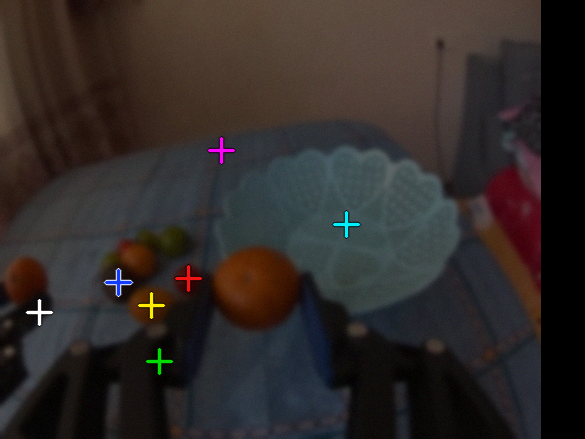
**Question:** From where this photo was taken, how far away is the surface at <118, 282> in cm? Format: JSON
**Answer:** {"answer_cm": 23.1}

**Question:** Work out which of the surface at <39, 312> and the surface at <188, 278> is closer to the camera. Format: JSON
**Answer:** {"answer": "surface at <39, 312>"}

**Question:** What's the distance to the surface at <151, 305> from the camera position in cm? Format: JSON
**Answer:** {"answer_cm": 20.6}

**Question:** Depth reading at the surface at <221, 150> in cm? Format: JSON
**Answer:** {"answer_cm": 49.0}

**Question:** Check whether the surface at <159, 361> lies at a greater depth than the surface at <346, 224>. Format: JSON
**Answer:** {"answer": false}

